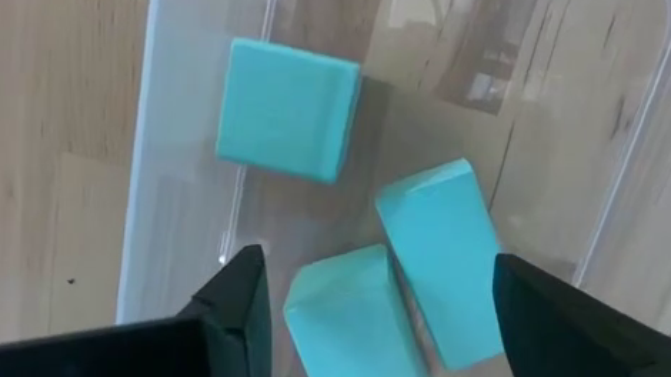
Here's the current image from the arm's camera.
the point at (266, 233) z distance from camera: 154 millimeters
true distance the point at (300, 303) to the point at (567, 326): 69 millimeters
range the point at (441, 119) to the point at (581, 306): 79 millimeters
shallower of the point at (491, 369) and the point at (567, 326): the point at (567, 326)
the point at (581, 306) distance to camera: 73 millimeters
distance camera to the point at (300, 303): 121 millimeters
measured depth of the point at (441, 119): 140 millimeters
